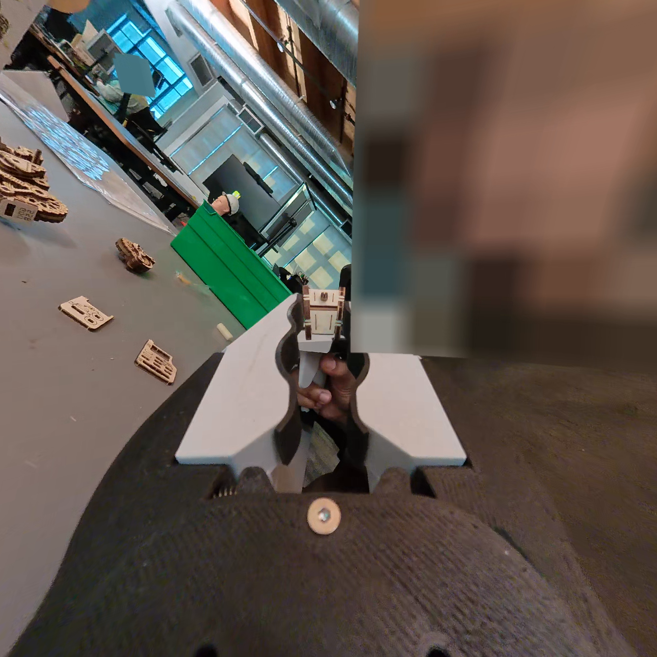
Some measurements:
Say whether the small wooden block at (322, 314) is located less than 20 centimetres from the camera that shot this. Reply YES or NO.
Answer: YES
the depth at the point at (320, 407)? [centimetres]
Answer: ~32.0 centimetres
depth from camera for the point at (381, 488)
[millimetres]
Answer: ~58 millimetres
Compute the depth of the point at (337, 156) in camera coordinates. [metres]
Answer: ~4.599 metres
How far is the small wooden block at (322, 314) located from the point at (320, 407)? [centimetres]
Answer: ~20.5 centimetres
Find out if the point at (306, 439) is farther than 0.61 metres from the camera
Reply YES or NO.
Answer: NO
